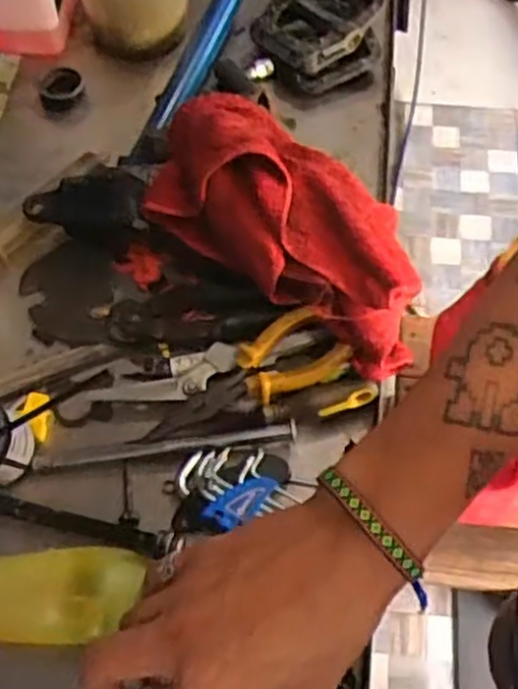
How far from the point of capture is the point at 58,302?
588mm

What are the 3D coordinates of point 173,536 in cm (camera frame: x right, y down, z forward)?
(-5.5, 12.5, 49.7)

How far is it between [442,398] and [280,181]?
240mm

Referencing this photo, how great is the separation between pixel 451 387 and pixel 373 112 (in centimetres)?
42.0

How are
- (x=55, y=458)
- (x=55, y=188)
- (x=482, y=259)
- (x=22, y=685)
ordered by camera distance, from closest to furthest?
(x=22, y=685) < (x=55, y=458) < (x=55, y=188) < (x=482, y=259)

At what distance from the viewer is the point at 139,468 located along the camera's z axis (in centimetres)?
53.2

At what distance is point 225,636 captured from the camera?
32.8 centimetres

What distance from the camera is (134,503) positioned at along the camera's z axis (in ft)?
1.70

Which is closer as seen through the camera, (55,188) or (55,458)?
(55,458)

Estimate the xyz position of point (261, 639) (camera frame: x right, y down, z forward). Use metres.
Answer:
(0.001, 0.125, 0.324)

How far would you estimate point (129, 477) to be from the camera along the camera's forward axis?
1.742 feet

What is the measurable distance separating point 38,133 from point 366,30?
12.20 inches

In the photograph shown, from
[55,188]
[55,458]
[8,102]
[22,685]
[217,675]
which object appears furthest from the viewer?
[8,102]

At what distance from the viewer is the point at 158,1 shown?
0.67 meters

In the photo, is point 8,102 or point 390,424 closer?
point 390,424

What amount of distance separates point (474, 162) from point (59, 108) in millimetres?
1332

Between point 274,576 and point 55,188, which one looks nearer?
point 274,576

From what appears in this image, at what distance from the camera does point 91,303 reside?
594 millimetres

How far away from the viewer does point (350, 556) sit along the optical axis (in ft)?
1.07

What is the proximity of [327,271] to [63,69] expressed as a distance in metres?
0.35

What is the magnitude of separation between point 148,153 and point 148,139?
0.049ft

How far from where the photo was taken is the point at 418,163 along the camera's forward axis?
1773 millimetres

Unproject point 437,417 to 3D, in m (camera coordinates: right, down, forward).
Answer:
(0.078, 0.032, 0.328)
